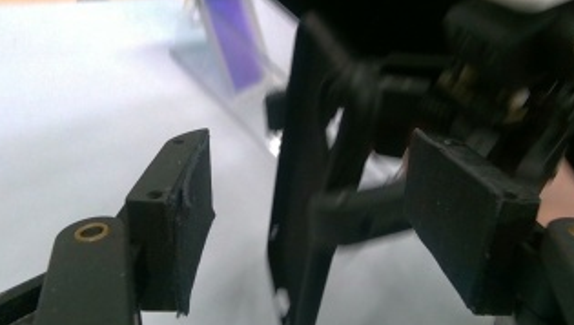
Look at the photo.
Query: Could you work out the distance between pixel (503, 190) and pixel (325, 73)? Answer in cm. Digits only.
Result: 11.9
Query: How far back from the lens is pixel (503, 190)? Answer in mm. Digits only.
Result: 72
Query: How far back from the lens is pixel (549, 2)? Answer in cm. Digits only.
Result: 14.9
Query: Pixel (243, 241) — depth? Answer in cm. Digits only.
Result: 29.5
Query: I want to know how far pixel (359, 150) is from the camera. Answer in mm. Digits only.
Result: 160
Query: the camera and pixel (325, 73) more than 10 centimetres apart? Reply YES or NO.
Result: YES
